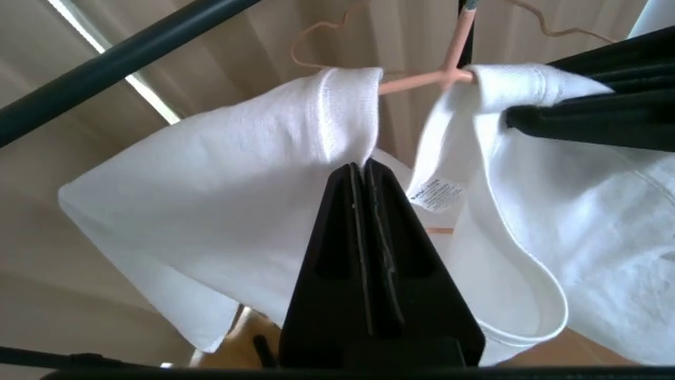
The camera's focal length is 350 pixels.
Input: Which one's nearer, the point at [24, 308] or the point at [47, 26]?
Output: point at [47, 26]
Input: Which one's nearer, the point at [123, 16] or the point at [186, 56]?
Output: point at [123, 16]
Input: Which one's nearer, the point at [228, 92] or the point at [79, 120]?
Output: point at [79, 120]
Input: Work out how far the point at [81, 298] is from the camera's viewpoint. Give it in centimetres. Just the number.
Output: 79.5
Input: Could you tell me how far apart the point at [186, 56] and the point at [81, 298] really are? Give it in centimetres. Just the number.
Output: 63.1
